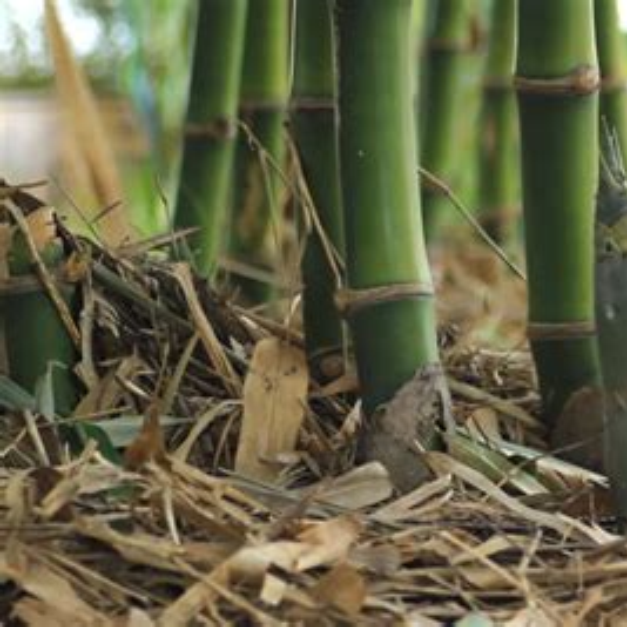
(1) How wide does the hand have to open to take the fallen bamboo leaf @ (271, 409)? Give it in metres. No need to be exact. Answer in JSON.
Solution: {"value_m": 0.04}
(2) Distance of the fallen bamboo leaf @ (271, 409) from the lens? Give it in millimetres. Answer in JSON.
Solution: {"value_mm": 1937}
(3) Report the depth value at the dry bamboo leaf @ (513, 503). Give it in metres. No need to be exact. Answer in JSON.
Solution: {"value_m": 1.85}
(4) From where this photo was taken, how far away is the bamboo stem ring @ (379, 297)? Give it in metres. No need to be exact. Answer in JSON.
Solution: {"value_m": 1.87}
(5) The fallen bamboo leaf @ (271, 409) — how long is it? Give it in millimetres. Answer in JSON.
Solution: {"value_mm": 98}
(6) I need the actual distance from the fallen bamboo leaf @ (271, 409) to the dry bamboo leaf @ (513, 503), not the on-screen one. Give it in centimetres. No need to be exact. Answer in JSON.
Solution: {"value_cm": 20}
